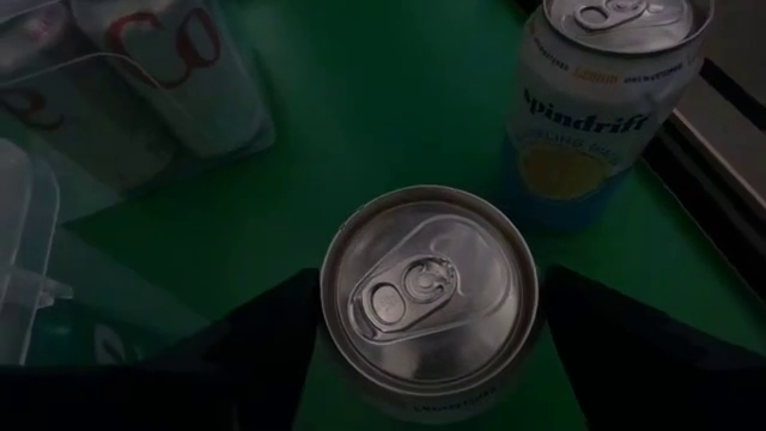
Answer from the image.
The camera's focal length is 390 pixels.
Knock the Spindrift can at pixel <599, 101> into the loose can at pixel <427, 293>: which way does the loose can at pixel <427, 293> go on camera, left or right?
Left.
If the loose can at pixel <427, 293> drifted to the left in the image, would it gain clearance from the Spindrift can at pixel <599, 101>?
Yes.
